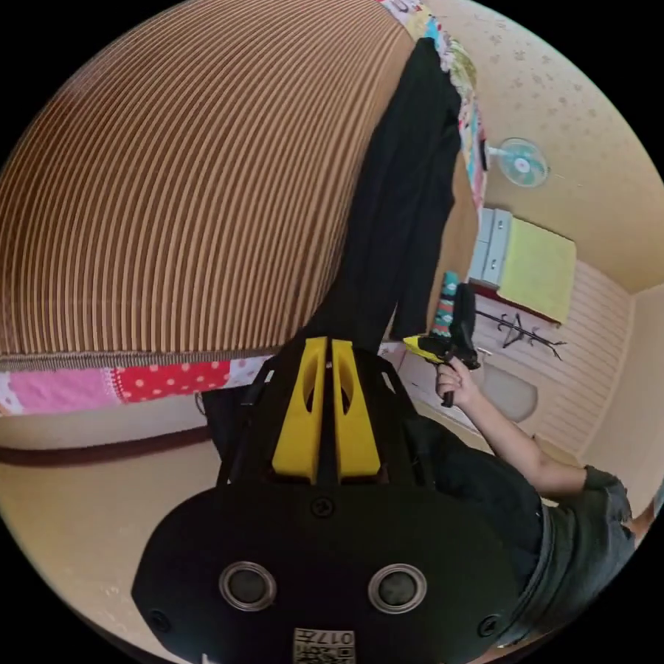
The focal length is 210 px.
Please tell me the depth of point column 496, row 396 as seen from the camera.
Approximately 2.113 meters.
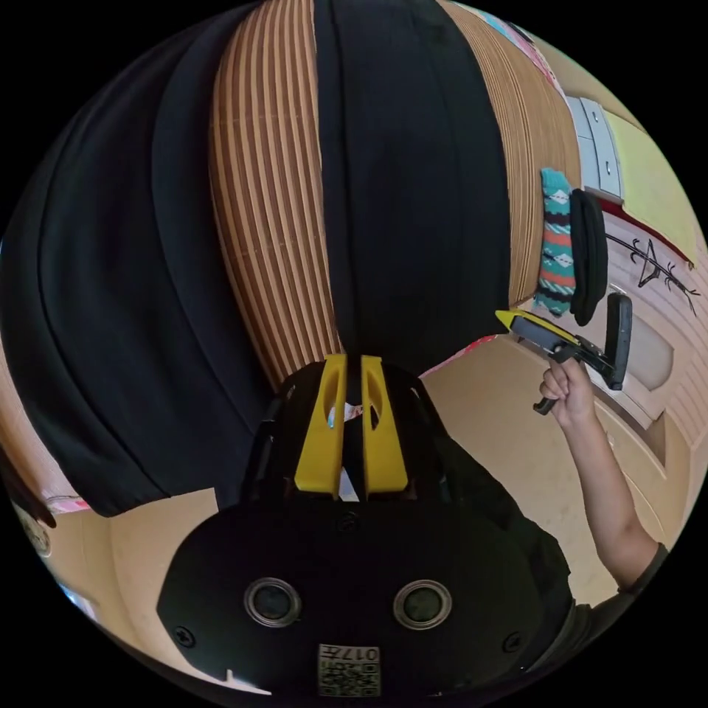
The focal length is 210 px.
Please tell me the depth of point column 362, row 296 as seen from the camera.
Approximately 0.176 meters.
